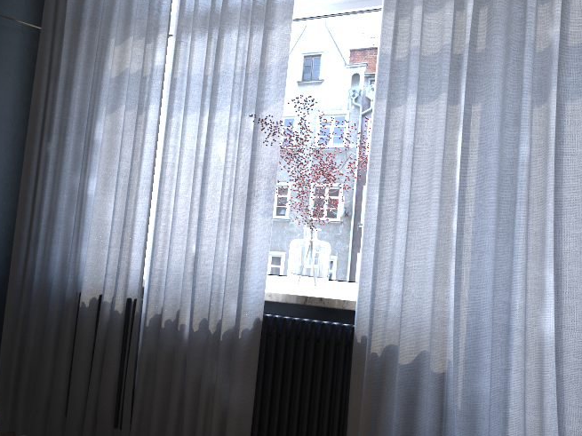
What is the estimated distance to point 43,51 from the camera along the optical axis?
4209mm

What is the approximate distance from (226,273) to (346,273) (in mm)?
551

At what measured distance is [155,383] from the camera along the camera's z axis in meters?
3.46

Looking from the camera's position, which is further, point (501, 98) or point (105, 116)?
point (105, 116)

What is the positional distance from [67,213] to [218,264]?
104 centimetres

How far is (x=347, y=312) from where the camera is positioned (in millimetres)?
3221

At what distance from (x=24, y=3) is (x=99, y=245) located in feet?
5.04

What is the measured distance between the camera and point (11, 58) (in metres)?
4.31

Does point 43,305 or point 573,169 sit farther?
point 43,305

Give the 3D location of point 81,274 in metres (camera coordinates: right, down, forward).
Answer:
(-1.03, 0.28, 3.91)

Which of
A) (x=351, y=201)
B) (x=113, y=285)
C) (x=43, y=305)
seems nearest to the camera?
(x=351, y=201)

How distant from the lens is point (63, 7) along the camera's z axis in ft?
13.8

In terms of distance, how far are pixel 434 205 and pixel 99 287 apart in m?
1.76

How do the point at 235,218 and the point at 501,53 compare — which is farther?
the point at 235,218

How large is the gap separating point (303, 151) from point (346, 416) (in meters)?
1.10

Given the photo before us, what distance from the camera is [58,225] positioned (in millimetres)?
4036

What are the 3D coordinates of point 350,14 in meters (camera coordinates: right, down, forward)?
(0.28, -0.95, 3.64)

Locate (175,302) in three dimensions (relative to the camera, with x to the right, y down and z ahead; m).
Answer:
(-0.51, 0.37, 3.48)

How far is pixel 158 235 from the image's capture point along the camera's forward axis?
354 cm

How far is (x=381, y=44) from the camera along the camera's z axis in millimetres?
3070

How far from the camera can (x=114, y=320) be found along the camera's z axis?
12.0 feet

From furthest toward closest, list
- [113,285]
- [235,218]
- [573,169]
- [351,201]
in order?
[113,285], [351,201], [235,218], [573,169]

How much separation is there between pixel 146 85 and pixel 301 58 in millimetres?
752
